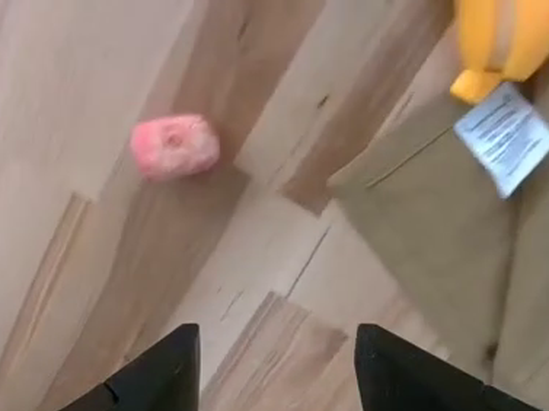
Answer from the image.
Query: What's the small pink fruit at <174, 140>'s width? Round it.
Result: about 1 in
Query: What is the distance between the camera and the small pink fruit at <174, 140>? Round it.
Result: about 7 in
